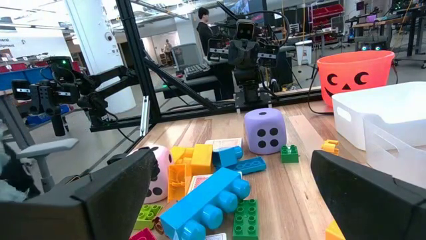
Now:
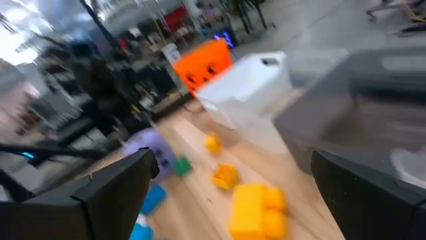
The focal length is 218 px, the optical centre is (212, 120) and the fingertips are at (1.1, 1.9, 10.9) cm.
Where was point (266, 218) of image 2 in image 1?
out of view
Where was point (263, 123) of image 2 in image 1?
[414, 156]
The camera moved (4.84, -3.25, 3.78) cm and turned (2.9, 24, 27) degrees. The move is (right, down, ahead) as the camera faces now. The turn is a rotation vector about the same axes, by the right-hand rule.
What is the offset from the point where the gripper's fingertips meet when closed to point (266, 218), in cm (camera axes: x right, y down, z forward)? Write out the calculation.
In image 1: out of view, so can't triangulate
Depth ≈ 23.4 cm
Right of the camera = (x - centre x) × depth / focal length = (266 - 212) × 23.4 / 218 = 5.8 cm
Down from the camera = (y - centre y) × depth / focal length = (218 - 120) × 23.4 / 218 = 10.5 cm
Offset = (right, down, depth) - fingertips = (5.8, 10.5, 23.4) - (1.1, 1.9, 10.9) = (4.7, 8.6, 12.5) cm
Would the fingertips close on that exact spot? no
